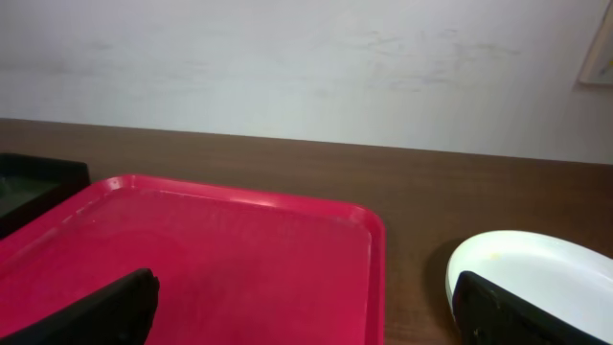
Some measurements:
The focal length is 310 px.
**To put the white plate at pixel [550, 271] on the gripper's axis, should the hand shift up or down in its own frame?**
Down

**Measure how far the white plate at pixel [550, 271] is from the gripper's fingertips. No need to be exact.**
Approximately 35 centimeters

